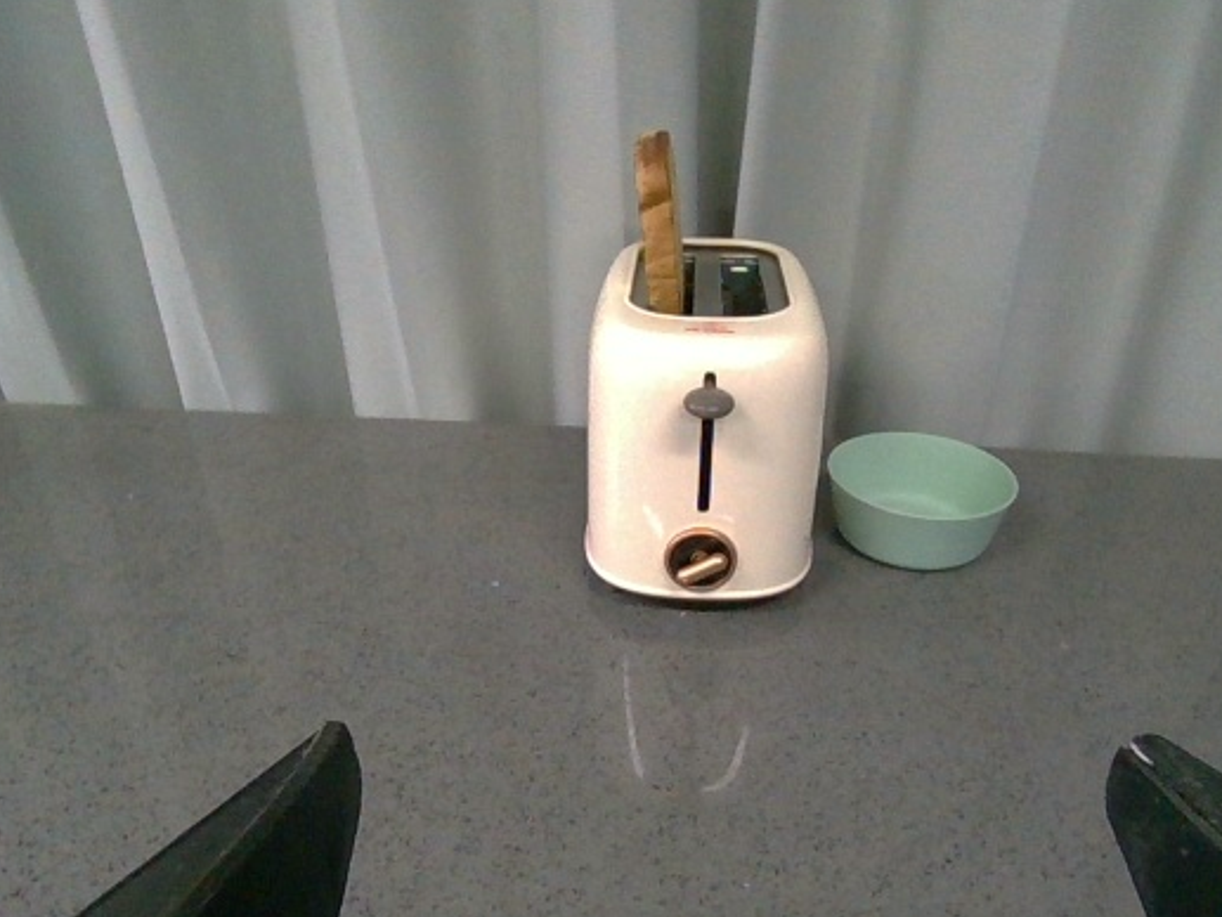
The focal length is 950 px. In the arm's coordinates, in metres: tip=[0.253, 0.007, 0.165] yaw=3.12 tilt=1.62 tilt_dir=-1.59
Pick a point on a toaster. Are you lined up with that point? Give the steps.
Toaster: at (707, 395)
Where the gripper would land if lowered vertically: below the picture
Gap right in the picture ≈ 0.025 m
Gap up in the picture ≈ 0.365 m
Picture right, in the arm's axes = (cos(yaw), sin(yaw)) = (cos(3.12), sin(3.12)) = (-1.000, 0.022)
Picture up, in the arm's axes = (-sin(yaw), cos(yaw)) = (-0.022, -1.000)
Move = gap right × picture right + gap up × picture up = 0.025 × (-1.000, 0.022) + 0.365 × (-0.022, -1.000) = (-0.033, -0.364) m
Goal = tip + move = (0.253, 0.007) + (-0.033, -0.364) = (0.220, -0.357) m
Distance to move = √((-0.033)² + (-0.364)²) = 0.365 m
Lined up (within 0.02 m)? 0.365 ≥ 0.02, so no
